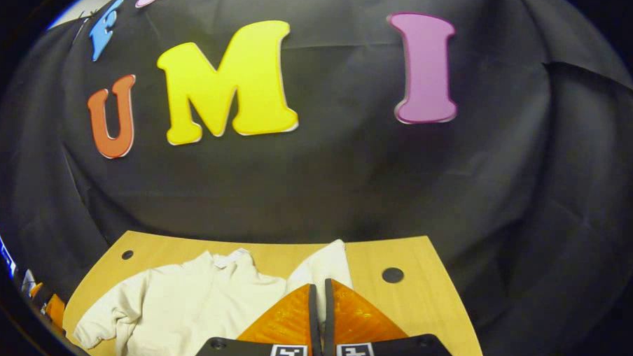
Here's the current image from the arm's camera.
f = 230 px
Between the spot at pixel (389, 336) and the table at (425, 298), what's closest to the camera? The spot at pixel (389, 336), it seems.
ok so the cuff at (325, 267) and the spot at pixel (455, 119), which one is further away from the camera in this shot The spot at pixel (455, 119), it's more distant.
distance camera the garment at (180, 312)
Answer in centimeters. 37.3 centimeters from the camera.
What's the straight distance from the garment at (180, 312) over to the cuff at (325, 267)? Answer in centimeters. roughly 49.9 centimeters
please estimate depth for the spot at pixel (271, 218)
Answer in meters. About 0.607 meters.
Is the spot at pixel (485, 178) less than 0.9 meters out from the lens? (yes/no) Yes
